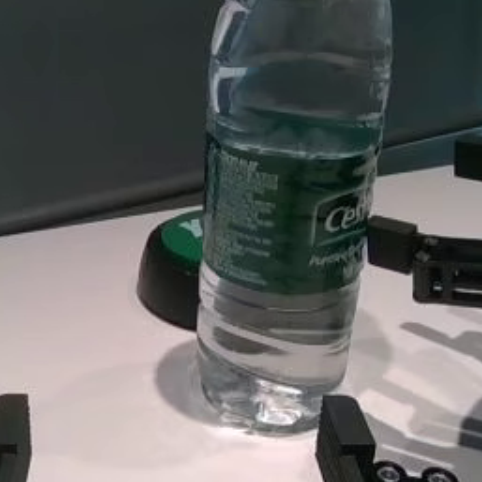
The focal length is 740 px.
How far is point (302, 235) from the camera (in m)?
0.244
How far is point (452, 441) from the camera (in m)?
0.282
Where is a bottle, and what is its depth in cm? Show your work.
Position in the image: (302, 34)
Edges: (209, 109), (381, 125)
Apparent size = √((381 - 209)² + (125 - 109)²) = 173 px
Actual size ≈ 5.6 cm
Distance = focal length × actual size / apparent size = 740 × 5.6 / 173 = 24.0 cm
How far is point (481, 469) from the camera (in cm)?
26.8
